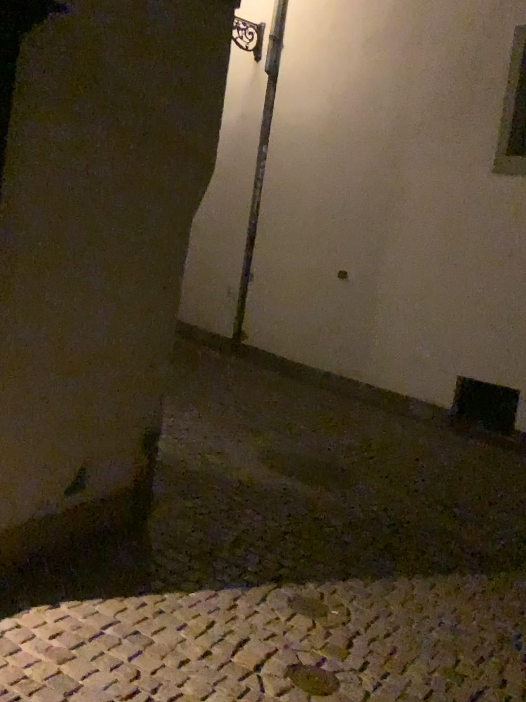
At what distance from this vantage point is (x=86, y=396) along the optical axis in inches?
152

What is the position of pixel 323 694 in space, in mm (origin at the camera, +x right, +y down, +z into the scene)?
(220, 1246, 3074)

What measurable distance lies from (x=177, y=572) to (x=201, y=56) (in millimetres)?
2542

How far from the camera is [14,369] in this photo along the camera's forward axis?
11.2 feet

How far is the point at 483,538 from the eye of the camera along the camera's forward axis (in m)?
4.99

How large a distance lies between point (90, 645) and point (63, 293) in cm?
143

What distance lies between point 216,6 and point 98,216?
1.35m

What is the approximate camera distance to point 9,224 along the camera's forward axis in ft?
10.6

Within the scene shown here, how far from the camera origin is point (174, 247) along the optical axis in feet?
13.9

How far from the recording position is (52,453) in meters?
3.72

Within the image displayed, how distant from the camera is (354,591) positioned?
13.1 ft

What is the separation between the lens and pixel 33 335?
347 cm

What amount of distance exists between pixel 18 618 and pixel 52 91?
207 cm

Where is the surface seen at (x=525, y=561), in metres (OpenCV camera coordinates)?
(1.50, 1.19, 4.74)

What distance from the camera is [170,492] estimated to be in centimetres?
484

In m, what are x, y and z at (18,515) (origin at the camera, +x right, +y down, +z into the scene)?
(-1.05, 0.70, 3.59)

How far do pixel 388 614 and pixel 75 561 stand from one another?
1442 mm
